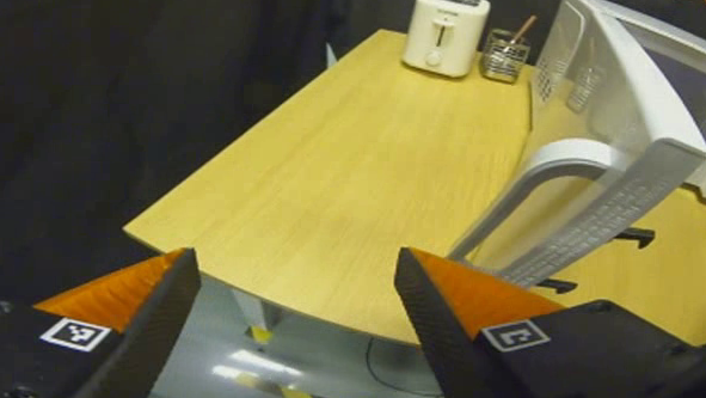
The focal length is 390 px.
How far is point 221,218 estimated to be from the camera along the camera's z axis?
0.33 metres

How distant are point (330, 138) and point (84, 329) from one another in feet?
1.28

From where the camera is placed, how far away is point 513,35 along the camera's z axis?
2.060 feet

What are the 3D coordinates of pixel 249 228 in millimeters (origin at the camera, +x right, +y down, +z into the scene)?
(-89, 32, 325)

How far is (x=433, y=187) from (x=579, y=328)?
332mm

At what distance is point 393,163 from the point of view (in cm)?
42.6

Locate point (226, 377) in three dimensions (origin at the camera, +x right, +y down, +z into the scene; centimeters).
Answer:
(-23.4, 42.9, 67.6)

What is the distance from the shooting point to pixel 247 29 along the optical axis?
0.53 metres

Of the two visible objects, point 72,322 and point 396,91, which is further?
point 396,91

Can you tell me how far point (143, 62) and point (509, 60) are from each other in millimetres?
609

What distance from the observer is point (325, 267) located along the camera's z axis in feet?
1.02

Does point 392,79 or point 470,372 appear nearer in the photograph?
point 470,372

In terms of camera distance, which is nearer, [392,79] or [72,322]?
[72,322]

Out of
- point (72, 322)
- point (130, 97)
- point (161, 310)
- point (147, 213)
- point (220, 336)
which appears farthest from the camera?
point (220, 336)

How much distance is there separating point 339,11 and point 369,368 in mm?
903

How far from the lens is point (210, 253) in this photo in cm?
30.0

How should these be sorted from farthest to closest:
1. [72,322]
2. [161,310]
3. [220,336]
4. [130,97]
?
[220,336], [130,97], [161,310], [72,322]

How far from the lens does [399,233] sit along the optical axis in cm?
35.3

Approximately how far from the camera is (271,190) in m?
0.36

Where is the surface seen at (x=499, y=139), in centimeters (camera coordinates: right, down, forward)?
(20.7, -8.5, 50.1)

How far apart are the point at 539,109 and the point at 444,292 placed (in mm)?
475

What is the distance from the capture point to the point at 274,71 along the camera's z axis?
704 millimetres

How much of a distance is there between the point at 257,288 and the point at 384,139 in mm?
260
